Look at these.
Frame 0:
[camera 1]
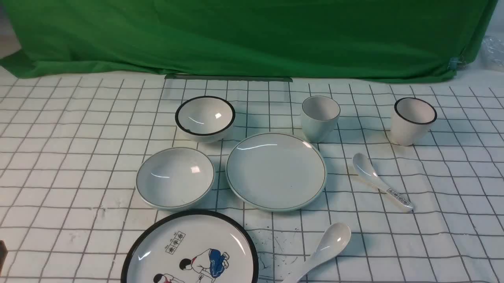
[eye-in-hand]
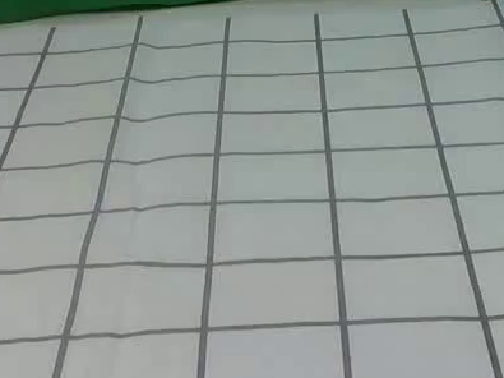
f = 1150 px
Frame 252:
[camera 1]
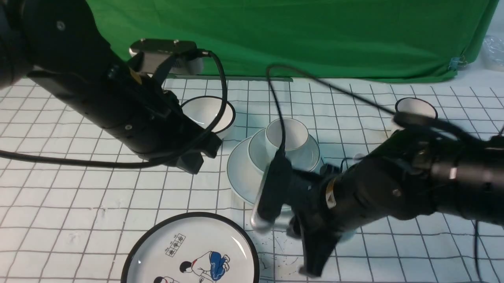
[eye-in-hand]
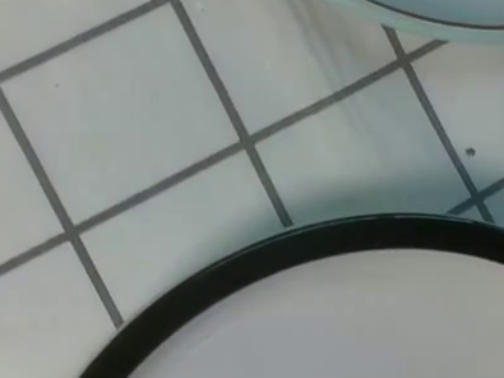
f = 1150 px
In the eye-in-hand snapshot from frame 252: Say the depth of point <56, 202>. 27.3 centimetres
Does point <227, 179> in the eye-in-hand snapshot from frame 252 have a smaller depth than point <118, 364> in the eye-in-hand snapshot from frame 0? Yes
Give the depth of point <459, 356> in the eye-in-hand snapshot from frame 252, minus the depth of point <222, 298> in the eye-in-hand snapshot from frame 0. -12.1 centimetres
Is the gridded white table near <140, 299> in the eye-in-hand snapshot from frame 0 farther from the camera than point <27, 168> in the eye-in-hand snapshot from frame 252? Yes
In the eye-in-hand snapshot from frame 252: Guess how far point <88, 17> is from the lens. 27.5 centimetres
